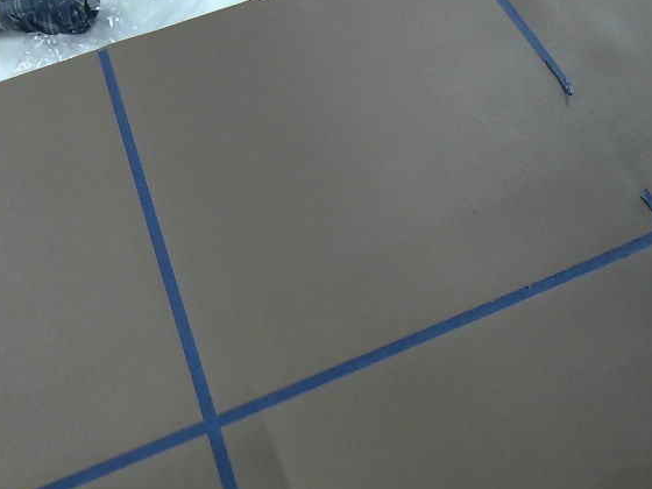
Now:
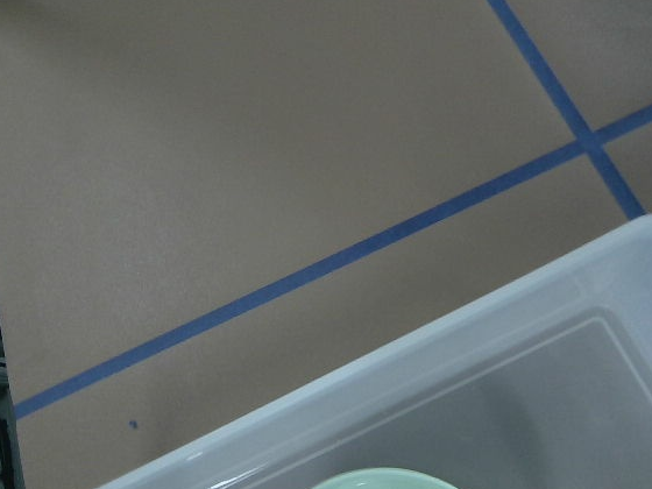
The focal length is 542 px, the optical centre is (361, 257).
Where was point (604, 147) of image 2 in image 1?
[222, 430]
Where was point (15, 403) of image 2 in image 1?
out of view
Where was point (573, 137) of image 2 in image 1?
[200, 419]
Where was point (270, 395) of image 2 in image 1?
out of view
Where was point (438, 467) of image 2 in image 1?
out of view
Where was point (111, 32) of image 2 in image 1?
out of view
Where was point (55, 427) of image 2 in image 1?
out of view
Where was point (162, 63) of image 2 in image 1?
out of view
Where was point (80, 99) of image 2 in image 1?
out of view
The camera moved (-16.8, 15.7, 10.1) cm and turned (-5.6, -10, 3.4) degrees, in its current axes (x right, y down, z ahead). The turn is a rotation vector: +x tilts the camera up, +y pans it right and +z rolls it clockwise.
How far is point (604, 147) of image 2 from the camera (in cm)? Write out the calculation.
Match in image 1: (222, 430)
Lens distortion: small
Without the rotation = (222, 430) rotated by (5.6, 10, -3.4) degrees = (330, 374)
Disparity in x = 330 − 604 = -274 px
Pixels from centre = 330 − 361 = -31 px
Depth = (focal length × move right − pixels from centre × move ahead) ÷ disparity = (542 × (-16.8) − (-31) × 10.1) ÷ (-274) = (-9105.6 − (-313.1)) ÷ (-274) = -8792.5 ÷ (-274) = 32.1 cm
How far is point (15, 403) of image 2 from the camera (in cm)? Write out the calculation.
Match in image 1: out of view, so can't triangulate
Depth by eye ≈ 34.8 cm
